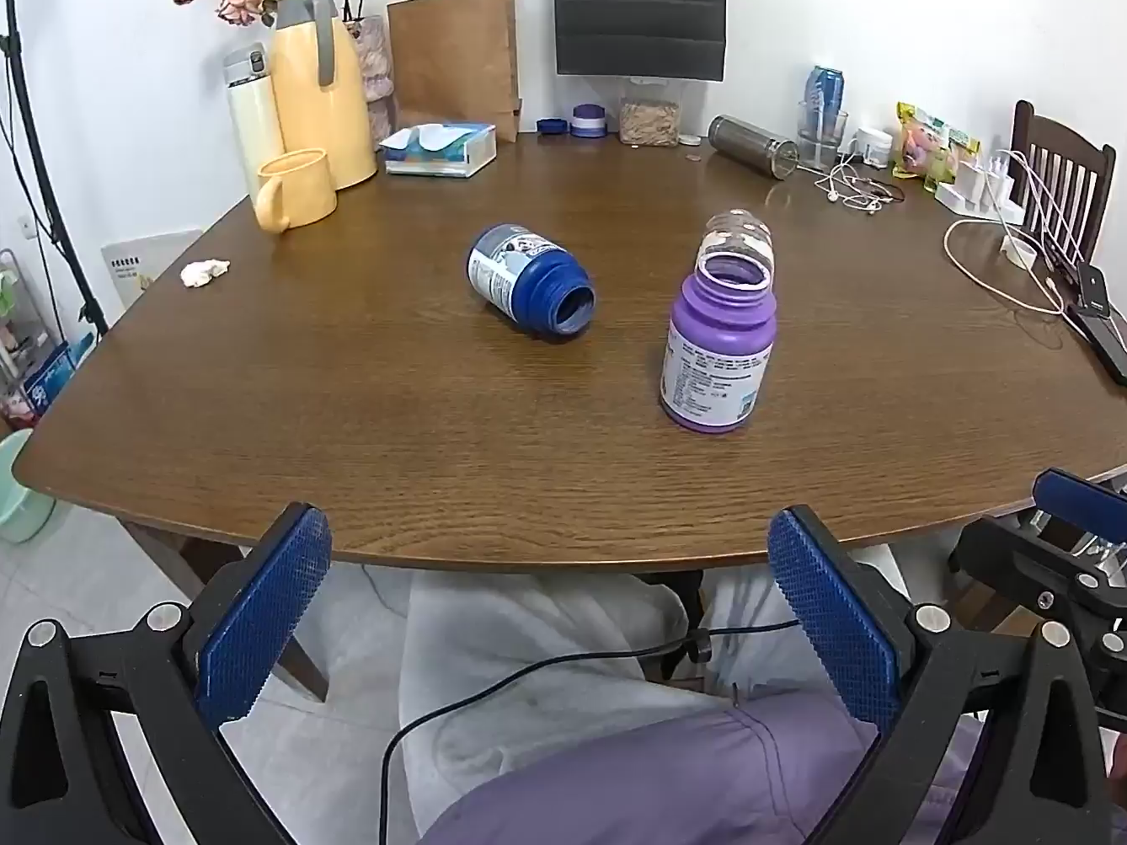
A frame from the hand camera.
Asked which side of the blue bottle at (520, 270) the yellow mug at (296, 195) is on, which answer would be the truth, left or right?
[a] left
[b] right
a
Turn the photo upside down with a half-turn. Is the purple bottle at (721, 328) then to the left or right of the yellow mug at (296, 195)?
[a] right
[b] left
b
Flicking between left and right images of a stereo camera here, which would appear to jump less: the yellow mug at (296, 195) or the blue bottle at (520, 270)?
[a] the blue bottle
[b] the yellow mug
b
